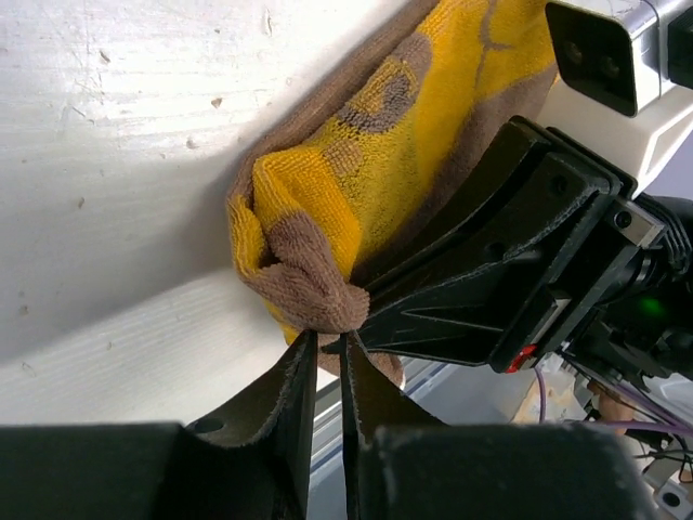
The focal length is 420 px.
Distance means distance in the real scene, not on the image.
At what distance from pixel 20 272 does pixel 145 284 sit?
37mm

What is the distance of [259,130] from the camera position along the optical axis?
14.7 cm

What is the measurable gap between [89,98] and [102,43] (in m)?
0.014

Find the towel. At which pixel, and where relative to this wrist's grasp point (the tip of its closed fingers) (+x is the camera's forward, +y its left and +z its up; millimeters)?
[357,184], offset (21, -10, 56)

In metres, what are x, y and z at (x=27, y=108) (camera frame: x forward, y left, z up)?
(0.100, 0.078, 0.037)

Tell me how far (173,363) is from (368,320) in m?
0.083

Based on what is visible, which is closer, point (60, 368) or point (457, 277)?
point (60, 368)

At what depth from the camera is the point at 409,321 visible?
0.186 meters

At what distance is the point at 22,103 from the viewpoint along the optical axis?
9.9cm

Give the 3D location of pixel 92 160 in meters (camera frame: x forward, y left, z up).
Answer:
(0.115, 0.072, 0.028)

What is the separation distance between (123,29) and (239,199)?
57 millimetres

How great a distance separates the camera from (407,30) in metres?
0.163

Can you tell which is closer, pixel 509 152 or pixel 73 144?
pixel 73 144

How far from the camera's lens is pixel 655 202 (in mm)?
200

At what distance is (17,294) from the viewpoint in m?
0.119

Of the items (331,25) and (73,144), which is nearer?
(73,144)

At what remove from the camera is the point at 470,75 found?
7.47 inches

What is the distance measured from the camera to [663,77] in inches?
5.67
